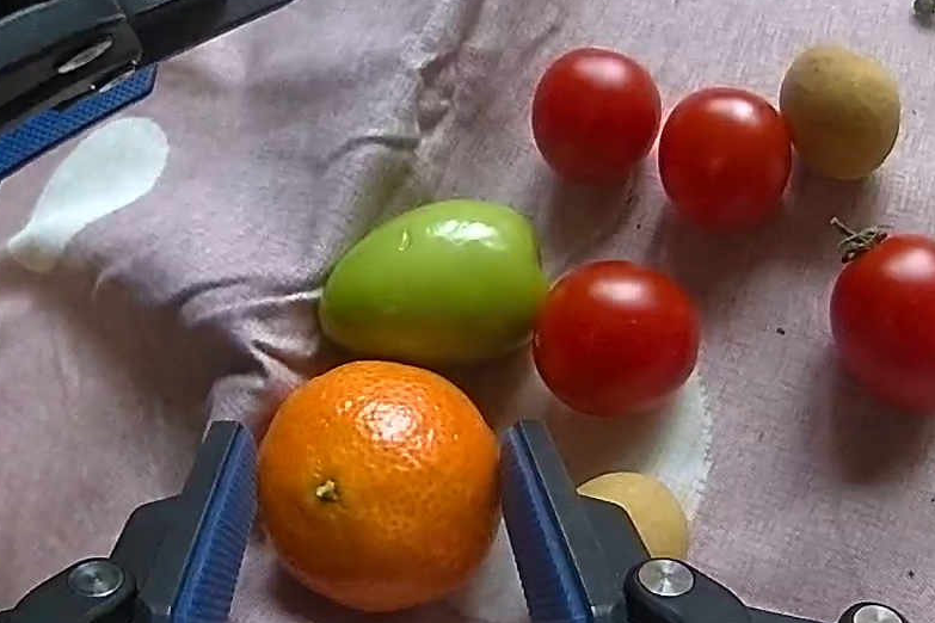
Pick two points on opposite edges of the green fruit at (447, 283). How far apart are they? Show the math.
Real size ≈ 4.2 cm
Edges: (326, 283), (547, 283)
Apparent size = 547 − 326 = 221 px
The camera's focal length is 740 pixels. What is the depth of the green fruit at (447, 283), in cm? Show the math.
Depth = focal length × real size ÷ apparent size = 740 × 4.2 ÷ 221 = 14.1 cm
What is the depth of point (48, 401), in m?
0.209
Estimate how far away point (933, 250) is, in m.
0.099
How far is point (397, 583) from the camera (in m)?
0.111
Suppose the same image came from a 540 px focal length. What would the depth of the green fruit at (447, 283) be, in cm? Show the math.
Depth = focal length × real size ÷ apparent size = 540 × 4.2 ÷ 221 = 10.3 cm
